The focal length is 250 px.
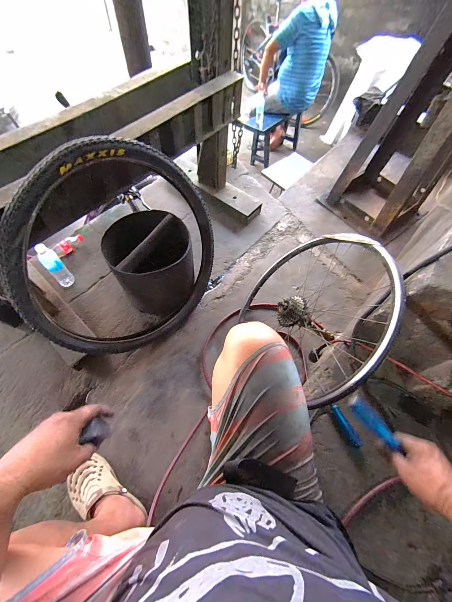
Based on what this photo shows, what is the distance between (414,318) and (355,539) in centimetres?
52.0

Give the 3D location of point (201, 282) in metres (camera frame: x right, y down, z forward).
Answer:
(-0.102, -0.072, 1.014)

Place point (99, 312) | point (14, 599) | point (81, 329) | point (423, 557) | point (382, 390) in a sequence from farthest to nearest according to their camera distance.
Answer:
point (99, 312) > point (81, 329) > point (382, 390) > point (423, 557) > point (14, 599)

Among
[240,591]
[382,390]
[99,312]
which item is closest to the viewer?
[240,591]

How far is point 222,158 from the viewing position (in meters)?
1.199

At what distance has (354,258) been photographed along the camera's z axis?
46.11 inches

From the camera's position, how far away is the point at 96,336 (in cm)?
94.5

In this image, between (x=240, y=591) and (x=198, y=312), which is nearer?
(x=240, y=591)

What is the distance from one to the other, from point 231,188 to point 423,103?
88.1 centimetres

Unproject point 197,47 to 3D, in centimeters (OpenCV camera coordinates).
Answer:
(-10.1, -86.8, 90.7)

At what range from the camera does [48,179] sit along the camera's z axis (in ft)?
1.911

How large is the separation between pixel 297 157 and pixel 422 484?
2.176 m

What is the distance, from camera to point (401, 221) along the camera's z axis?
1395 mm

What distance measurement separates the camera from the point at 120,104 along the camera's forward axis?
86.6 centimetres

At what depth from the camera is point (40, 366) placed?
91.9 centimetres

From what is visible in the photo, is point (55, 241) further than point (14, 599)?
Yes

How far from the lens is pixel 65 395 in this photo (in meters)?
0.861

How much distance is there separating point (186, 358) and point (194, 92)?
0.907 m

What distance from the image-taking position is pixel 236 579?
0.221m

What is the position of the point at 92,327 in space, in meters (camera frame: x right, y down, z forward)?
(-0.536, 0.108, 0.982)

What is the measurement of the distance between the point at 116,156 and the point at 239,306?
0.650m

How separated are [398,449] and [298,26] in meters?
2.866

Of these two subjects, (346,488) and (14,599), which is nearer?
(14,599)
